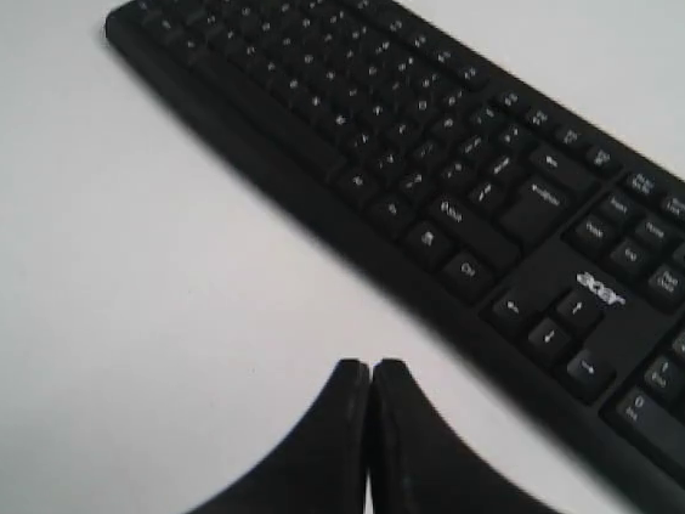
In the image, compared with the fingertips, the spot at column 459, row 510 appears lower.
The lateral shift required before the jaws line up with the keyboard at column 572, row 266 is 9.3 centimetres right.
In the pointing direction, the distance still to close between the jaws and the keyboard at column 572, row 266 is 14.7 centimetres.
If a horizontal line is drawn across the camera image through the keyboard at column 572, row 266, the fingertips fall below it.
